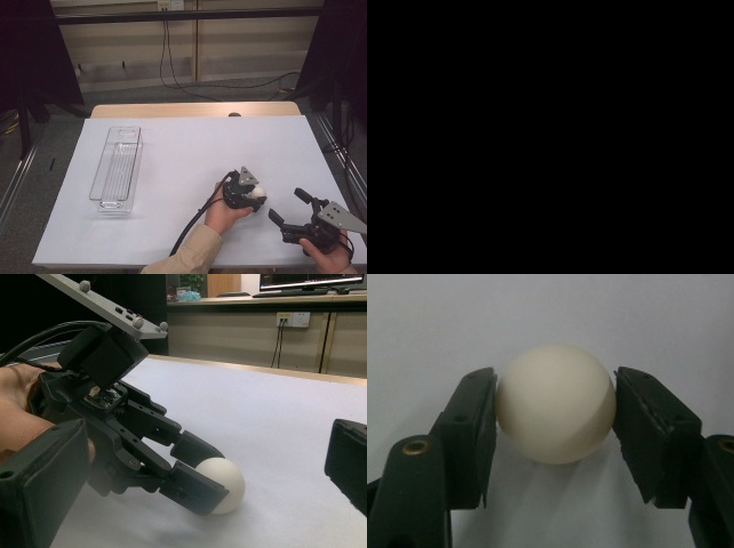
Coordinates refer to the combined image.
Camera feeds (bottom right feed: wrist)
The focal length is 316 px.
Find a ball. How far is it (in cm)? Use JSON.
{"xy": [554, 402], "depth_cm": 7.8}
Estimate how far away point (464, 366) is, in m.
0.139
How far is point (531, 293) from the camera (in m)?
0.172
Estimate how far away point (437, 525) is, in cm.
4.8
